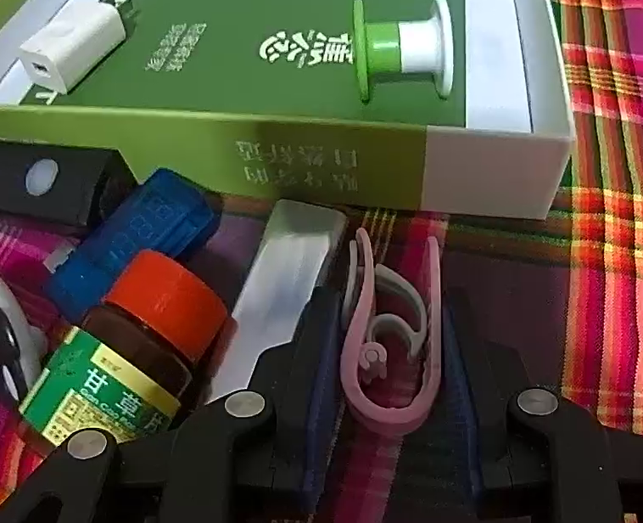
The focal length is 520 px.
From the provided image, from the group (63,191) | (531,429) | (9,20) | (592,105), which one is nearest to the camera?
(531,429)

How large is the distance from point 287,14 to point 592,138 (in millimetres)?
133

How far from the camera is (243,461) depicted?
7.7cm

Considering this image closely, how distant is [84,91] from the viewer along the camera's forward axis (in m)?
0.192

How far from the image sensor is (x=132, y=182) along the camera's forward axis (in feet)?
0.509

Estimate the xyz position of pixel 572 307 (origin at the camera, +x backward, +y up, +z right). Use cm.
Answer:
(-12.7, -1.4, 6.6)

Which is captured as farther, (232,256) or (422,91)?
(422,91)

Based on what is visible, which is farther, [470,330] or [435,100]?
[435,100]

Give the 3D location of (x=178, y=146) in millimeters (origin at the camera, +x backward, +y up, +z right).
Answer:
(-140, 31, -40)

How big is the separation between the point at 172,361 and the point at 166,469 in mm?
38

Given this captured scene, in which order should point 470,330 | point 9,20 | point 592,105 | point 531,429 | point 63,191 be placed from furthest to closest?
1. point 9,20
2. point 592,105
3. point 63,191
4. point 470,330
5. point 531,429

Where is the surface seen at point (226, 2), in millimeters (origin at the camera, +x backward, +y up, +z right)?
(-212, 114, -46)

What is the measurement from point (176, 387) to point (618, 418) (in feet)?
0.344

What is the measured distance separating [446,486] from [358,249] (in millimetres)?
62

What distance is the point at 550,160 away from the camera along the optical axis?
0.392 feet

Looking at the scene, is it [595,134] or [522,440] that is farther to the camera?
[595,134]

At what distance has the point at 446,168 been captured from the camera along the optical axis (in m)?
0.129

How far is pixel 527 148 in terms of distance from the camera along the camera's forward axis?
0.117 m

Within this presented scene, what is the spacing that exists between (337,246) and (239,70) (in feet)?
0.296

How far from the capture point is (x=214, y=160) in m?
0.143

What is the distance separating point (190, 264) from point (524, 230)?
96mm

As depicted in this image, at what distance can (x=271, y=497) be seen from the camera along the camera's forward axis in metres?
0.073

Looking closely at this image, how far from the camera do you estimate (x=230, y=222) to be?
153 millimetres
